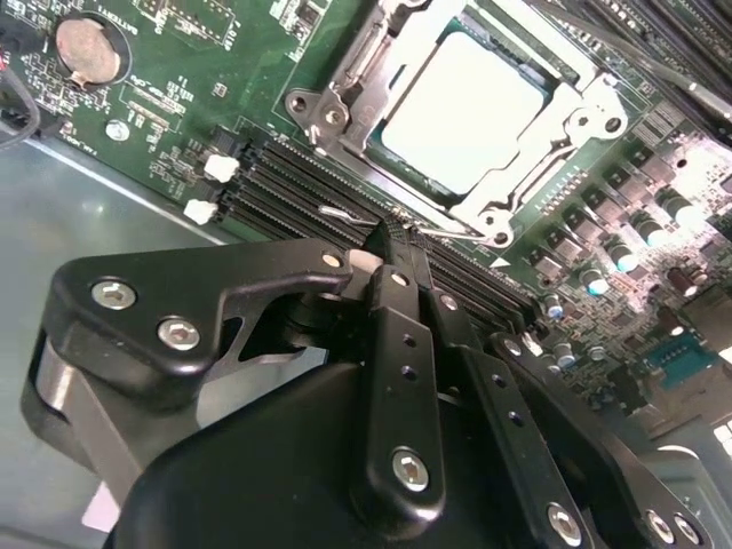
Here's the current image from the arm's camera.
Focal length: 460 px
### Would you say point 110,125 or point 635,520 is farther from the camera?
Point 110,125.

### What's the extra depth of the chip at 464,110 beyond point 517,405? Measure in mm.
61 millimetres.

### If I'm looking through this camera, how far away is the cover at 379,52? Measure in mm.
142 millimetres.

### Camera-to-point 630,45 range? Measure in mm.
141 millimetres.

### Say how far the chip at 464,110 is from the cover at 379,52. Measure in mm.
33 millimetres.

### Report the point-to-point distance between point 38,185 and point 517,405. Measure in mm.
191 millimetres.

### Give me the range from the camera to point 682,359. Measure in mm.
206 millimetres.

